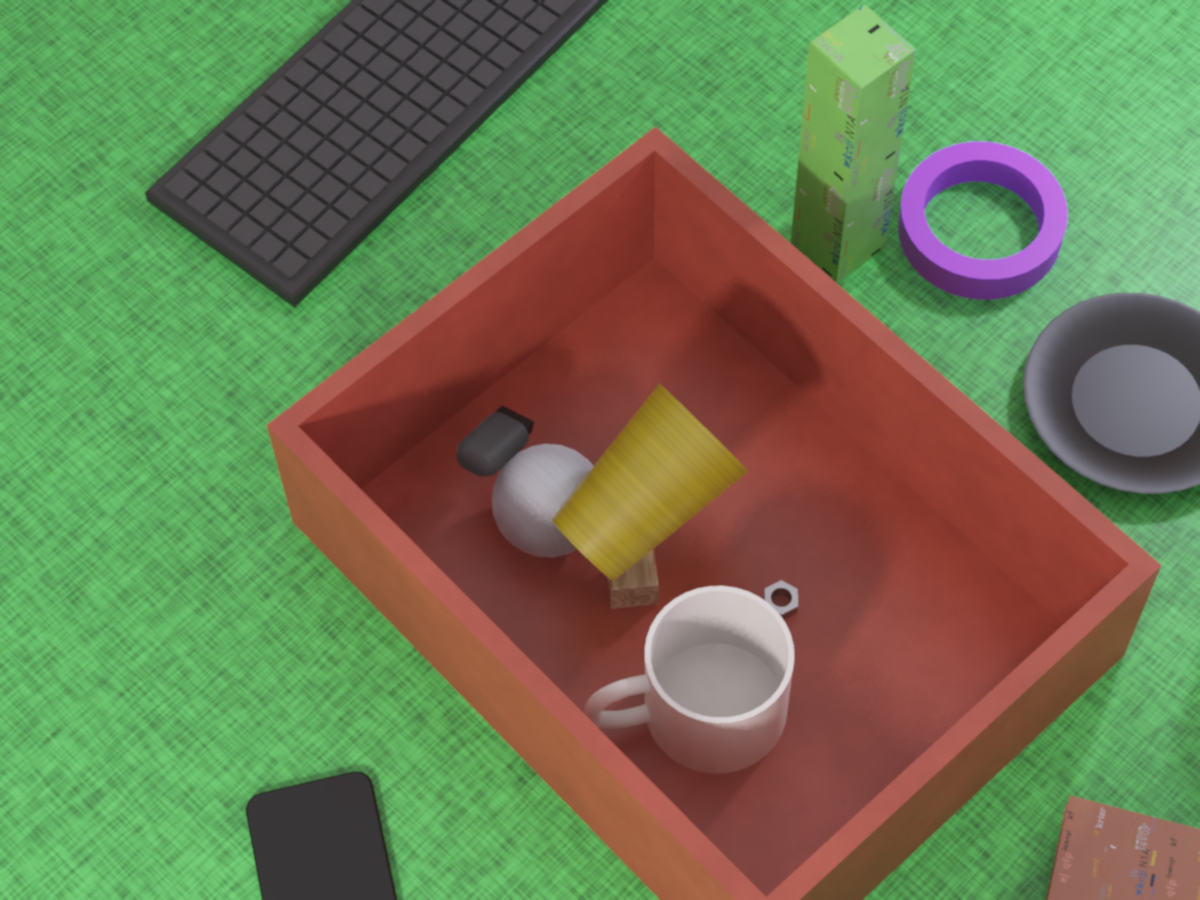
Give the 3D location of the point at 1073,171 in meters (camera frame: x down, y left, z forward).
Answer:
(-0.181, -0.307, 1.628)

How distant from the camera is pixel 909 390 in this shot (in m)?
1.43

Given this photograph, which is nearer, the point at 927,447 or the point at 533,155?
the point at 927,447

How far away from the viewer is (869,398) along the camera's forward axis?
1481 mm

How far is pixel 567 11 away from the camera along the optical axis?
167.9 centimetres

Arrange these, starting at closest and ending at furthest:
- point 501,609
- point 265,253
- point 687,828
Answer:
point 687,828 < point 501,609 < point 265,253

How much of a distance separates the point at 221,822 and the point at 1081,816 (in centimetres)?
48.4

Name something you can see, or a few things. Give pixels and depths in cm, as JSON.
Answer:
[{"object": "cup", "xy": [646, 485], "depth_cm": 139.7}]

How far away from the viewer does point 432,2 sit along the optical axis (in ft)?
5.53

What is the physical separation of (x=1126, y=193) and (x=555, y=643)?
48.4 centimetres

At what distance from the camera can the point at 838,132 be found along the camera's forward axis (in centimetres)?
146.3

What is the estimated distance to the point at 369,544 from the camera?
1398 millimetres

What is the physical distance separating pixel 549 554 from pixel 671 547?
0.260 feet

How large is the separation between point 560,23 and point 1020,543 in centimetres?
48.9

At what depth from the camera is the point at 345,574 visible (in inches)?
58.76

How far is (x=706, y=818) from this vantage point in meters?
1.42

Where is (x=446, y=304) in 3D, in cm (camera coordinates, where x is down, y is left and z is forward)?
(-8.4, 8.8, 144.5)

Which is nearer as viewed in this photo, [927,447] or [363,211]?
[927,447]
